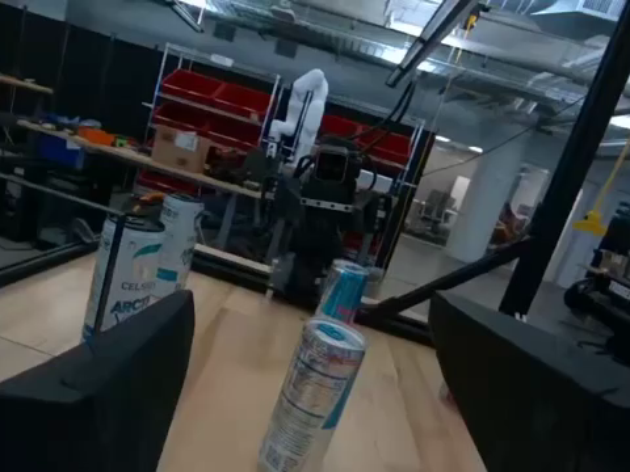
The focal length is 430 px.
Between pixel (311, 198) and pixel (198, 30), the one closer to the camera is pixel (311, 198).
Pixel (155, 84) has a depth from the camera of 4.33 meters.
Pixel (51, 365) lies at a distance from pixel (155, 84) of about 4.85 meters.
